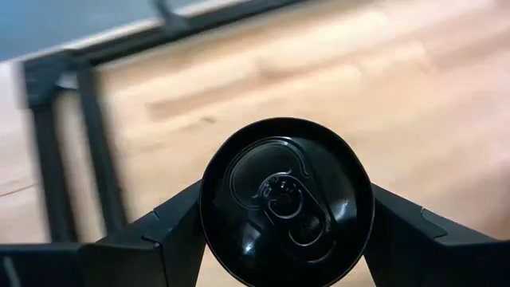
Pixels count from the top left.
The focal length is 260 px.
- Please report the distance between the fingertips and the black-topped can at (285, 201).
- 26 millimeters in a straight line.
